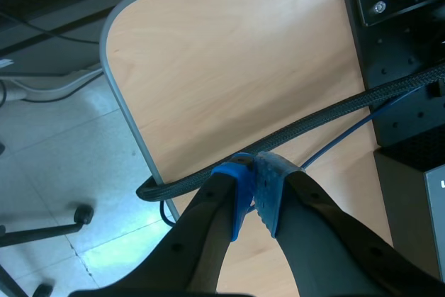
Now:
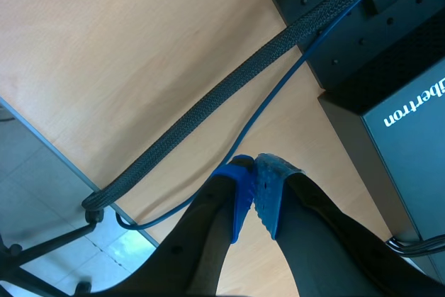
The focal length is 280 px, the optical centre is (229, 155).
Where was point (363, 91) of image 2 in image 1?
[422, 154]
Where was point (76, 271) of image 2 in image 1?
[42, 271]
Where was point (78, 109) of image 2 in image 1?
[173, 106]
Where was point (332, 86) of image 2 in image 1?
[387, 145]
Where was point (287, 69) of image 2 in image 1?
[355, 121]
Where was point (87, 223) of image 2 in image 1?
[74, 222]
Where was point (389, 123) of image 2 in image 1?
[444, 185]
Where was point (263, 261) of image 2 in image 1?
[283, 292]
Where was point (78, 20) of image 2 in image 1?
[203, 35]
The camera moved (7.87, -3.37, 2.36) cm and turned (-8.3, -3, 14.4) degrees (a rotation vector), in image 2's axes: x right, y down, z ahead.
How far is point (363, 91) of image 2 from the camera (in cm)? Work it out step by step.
Match in image 1: (422, 154)
Lens distortion: small
With the camera's turn undone = (422, 154) rotated by (8.3, 3, -14.4) degrees = (437, 59)
Shift in x = 437 - 363 = 74 px
Pixels from centre = 437 - 229 = 208 px
Depth = (focal length * move right - pixels from centre * move ahead) / shift = (280 * 7.87 - 208 * 2.36) / 74 = (2203.6 - 490.88) / 74 = 1712.72 / 74 = 23.1 cm
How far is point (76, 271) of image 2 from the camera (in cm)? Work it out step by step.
Match in image 1: (42, 271)
Lens distortion: small
With the camera's turn undone = (42, 271) rotated by (8.3, 3, -14.4) degrees = (99, 260)
Shift in x = 99 - 76 = 23 px
Pixels from centre = 99 - 229 = -130 px
Depth = (focal length * move right - pixels from centre * move ahead) / shift = (280 * 7.87 - (-130) * 2.36) / 23 = (2203.6 - (-306.8)) / 23 = 2510.4 / 23 = 109.1 cm
